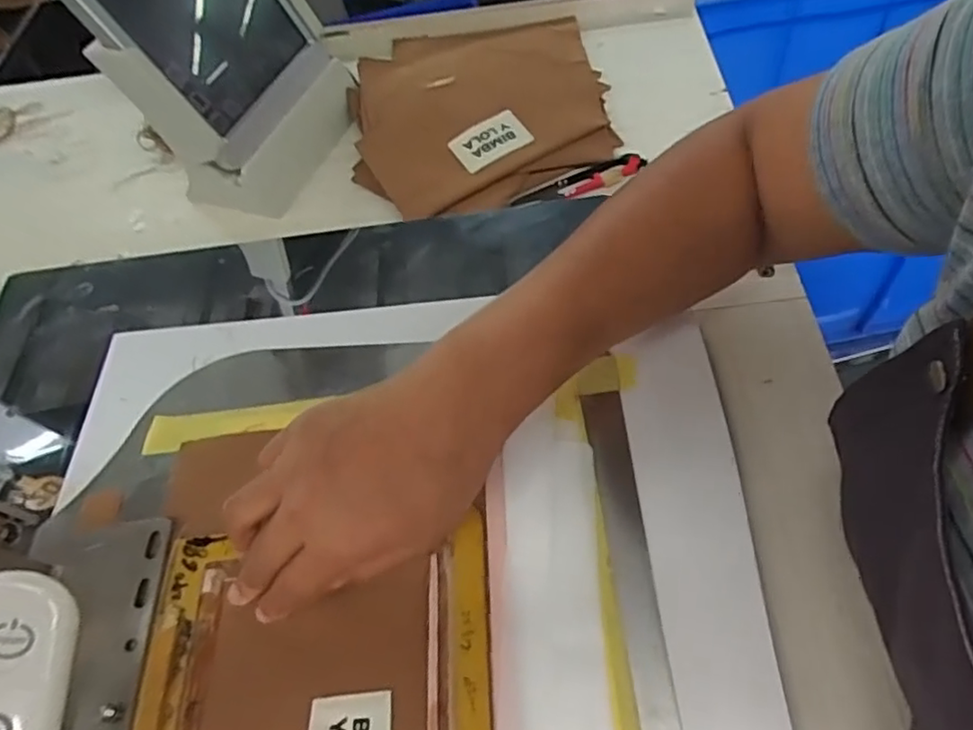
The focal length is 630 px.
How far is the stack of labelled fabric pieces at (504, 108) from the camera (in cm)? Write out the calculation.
Edges: (356, 145), (621, 143)
True span ≈ 22.5 cm
Span in pixels = √((621 − 356)² + (145 − 143)²) = 265 px
Distance from the camera = focal length × true span ÷ span in pixels = 630 × 22.5 ÷ 265 = 53.5 cm
